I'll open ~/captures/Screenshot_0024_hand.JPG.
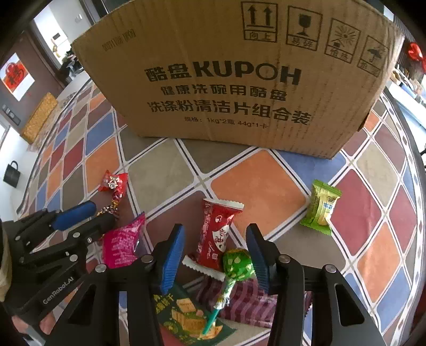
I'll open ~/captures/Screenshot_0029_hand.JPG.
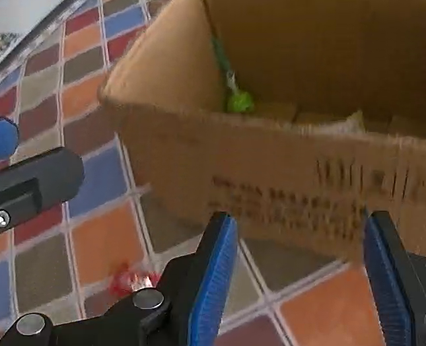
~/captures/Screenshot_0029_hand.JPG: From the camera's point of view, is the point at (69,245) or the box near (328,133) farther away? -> point at (69,245)
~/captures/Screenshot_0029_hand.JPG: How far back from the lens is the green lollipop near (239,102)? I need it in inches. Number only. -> 14.7
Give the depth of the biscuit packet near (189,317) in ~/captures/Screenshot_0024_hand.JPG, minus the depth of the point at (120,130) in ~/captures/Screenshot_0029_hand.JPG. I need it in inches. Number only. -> -6.3
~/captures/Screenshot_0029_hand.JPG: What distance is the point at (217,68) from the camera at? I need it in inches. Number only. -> 14.4
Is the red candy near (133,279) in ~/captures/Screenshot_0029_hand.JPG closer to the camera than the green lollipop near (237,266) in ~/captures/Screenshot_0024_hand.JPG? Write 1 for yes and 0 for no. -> 0
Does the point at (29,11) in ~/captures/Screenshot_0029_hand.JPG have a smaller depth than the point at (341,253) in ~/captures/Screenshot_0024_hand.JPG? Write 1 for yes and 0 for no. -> 0
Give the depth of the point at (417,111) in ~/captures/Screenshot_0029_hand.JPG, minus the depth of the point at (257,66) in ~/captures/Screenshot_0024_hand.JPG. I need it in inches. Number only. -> 9.5
